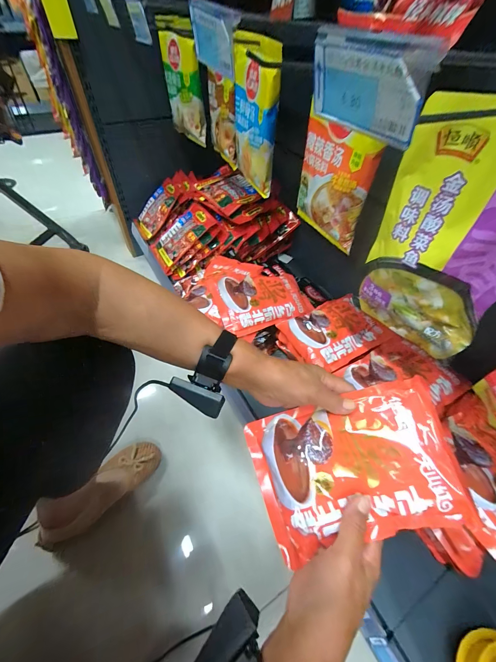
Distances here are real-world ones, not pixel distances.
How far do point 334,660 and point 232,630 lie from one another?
0.088m

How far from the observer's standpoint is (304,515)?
302mm

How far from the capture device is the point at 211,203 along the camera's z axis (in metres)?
0.807

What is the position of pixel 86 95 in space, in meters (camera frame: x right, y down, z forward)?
(-0.485, -0.708, 0.817)

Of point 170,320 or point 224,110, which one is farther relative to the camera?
point 224,110

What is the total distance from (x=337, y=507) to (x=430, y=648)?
26.8 cm

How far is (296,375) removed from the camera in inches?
12.87

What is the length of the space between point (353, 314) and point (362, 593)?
0.488 meters

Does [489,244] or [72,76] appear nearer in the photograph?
[489,244]

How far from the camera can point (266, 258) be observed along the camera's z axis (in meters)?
0.859

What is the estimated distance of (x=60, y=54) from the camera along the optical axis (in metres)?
0.713

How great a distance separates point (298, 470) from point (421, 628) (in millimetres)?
307

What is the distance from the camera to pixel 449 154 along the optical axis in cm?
31.5

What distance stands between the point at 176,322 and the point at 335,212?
324 mm

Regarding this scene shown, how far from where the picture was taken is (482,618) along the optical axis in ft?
1.219

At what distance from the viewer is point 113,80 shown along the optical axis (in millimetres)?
757

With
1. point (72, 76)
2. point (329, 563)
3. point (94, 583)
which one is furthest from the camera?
point (72, 76)

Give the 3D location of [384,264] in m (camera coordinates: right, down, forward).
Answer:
(0.212, -0.103, 0.423)

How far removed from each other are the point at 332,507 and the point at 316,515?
19mm

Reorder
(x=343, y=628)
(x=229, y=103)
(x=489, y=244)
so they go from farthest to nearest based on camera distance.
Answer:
(x=229, y=103), (x=489, y=244), (x=343, y=628)

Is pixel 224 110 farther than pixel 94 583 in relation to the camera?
Yes

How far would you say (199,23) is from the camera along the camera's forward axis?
0.271 m

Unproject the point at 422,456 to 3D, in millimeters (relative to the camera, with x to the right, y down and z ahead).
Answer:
(198, 142, 307)
